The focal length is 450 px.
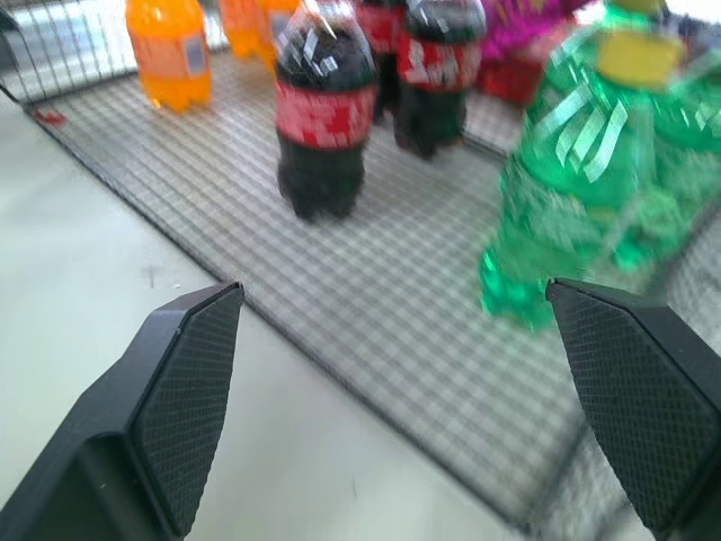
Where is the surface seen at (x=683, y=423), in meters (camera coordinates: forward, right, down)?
(0.062, 0.046, 0.022)

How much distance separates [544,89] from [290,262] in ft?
0.580

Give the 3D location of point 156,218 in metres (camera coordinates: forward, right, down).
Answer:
(0.308, -0.139, -0.035)

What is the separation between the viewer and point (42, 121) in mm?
372

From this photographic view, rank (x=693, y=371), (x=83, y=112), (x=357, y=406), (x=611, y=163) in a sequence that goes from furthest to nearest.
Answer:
(x=83, y=112)
(x=357, y=406)
(x=611, y=163)
(x=693, y=371)

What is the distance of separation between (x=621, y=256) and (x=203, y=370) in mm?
314

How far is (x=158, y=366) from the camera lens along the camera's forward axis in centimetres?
6.4

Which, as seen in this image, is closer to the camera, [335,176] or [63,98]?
[335,176]

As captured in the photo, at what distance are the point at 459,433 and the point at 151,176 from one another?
284 mm

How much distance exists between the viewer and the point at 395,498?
0.201 meters

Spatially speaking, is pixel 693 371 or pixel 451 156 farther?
pixel 451 156

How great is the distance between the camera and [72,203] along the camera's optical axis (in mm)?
310

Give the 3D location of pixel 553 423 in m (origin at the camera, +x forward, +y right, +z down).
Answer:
(0.233, 0.104, 0.081)

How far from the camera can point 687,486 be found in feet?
0.204

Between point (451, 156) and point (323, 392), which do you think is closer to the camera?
point (323, 392)

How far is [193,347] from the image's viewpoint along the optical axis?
0.241 feet

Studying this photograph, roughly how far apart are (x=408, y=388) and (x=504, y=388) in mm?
54

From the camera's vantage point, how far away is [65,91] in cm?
40.2

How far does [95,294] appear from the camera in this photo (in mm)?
260

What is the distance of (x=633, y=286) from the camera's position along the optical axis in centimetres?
30.2

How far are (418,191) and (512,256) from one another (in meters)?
0.137

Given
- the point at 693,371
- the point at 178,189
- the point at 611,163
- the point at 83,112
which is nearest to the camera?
the point at 693,371

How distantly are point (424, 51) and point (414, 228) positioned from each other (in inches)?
4.90
